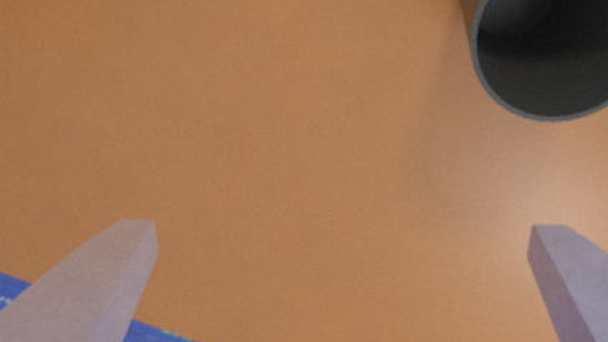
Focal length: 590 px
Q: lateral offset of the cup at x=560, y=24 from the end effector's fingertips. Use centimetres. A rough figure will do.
14 centimetres right
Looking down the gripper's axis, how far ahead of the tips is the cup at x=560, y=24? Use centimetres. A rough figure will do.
28 centimetres
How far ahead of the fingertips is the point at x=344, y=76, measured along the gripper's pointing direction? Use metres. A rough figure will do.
0.31 metres
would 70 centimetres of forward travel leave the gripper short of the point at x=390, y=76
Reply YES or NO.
NO
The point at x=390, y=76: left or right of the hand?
right
